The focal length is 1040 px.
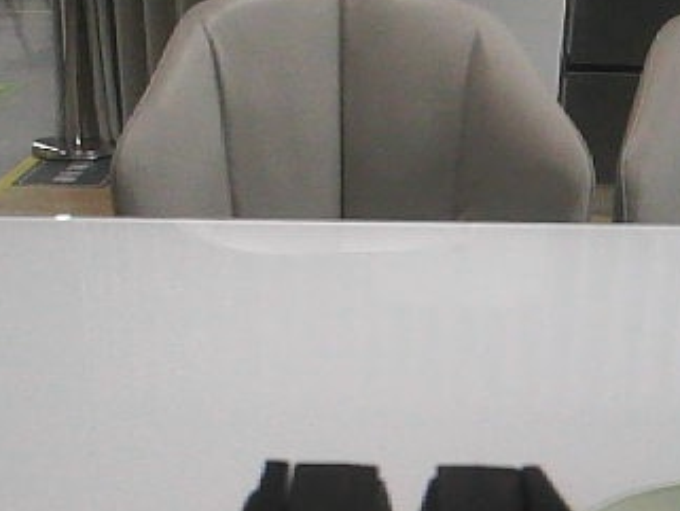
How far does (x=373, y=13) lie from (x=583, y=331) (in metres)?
0.584

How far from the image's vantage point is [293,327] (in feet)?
2.203

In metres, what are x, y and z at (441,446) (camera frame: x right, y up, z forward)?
(0.052, -0.098, 0.526)

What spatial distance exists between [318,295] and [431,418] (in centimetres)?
19.0

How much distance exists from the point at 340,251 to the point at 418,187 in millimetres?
340

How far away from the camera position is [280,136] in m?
1.124

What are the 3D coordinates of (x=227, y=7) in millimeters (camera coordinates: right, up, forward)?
(-117, 261, 1118)

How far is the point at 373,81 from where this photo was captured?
1.141 m

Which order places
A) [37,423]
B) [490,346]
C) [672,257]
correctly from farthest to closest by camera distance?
[672,257]
[490,346]
[37,423]

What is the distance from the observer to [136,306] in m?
0.697

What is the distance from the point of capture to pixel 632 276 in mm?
765

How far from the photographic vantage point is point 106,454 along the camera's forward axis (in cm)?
51.9

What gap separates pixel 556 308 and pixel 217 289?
235 mm

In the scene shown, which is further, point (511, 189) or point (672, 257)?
point (511, 189)

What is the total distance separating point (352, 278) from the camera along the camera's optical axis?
29.76 inches

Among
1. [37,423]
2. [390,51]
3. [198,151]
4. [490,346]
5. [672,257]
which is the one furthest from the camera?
[390,51]

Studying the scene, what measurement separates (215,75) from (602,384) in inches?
24.75

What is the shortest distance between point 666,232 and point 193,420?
0.482 meters

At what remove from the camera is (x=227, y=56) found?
1097mm

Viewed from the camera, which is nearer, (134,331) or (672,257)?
(134,331)

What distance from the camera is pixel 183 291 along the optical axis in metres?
0.727

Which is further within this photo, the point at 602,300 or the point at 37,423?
the point at 602,300

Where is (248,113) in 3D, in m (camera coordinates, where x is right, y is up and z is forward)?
(-0.095, 0.149, 1.108)
